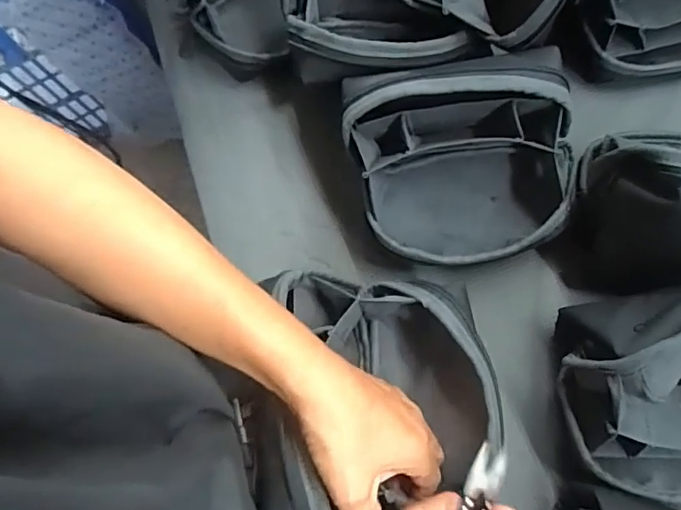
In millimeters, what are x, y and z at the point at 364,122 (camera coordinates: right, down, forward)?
(19, -97, 383)

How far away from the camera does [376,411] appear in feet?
0.99

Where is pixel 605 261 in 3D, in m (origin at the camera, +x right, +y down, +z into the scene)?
(0.190, 0.005, 0.357)

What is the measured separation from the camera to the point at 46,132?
29.2 cm

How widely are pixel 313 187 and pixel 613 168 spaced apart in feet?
0.86

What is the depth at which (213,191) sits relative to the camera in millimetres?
525

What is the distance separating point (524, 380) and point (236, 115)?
36.5 cm

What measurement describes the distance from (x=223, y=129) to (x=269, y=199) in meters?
0.10

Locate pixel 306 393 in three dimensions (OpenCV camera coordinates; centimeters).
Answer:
(-1.6, 7.2, 29.1)

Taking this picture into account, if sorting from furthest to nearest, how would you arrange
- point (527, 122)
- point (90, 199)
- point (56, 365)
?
point (527, 122)
point (90, 199)
point (56, 365)

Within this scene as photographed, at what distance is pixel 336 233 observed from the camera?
18.24 inches

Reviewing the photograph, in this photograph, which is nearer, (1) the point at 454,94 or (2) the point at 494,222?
(1) the point at 454,94

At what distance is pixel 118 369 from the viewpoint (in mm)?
231

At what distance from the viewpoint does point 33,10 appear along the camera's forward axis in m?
1.31

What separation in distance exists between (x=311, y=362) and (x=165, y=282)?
85 mm

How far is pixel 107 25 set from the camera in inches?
53.19

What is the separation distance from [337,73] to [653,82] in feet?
0.96

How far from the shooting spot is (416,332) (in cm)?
38.5

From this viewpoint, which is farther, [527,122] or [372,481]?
[527,122]

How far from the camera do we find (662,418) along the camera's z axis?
1.025 ft

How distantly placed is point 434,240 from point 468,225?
0.107 feet

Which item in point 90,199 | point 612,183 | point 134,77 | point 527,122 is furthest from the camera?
point 134,77

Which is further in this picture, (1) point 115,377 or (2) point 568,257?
(2) point 568,257
